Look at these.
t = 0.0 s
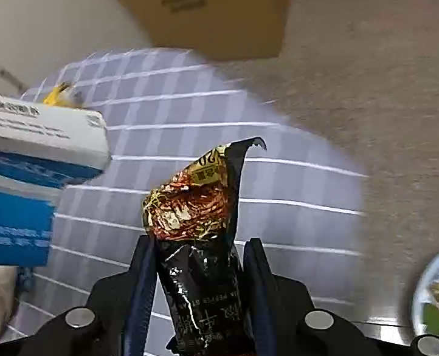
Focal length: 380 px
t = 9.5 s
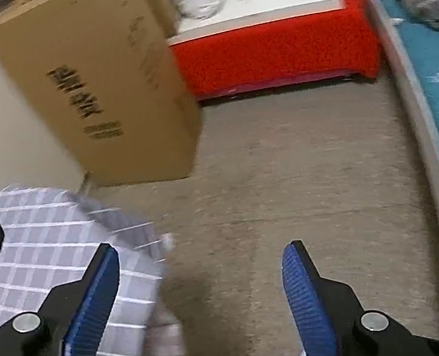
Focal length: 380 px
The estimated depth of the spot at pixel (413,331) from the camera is 842 mm.
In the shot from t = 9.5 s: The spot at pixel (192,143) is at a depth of 1473 mm.
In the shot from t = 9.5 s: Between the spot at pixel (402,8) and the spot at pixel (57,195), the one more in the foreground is the spot at pixel (57,195).
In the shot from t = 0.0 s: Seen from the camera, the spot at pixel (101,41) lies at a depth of 1090 mm.
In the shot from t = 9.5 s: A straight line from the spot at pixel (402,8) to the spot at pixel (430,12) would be 177 mm long.
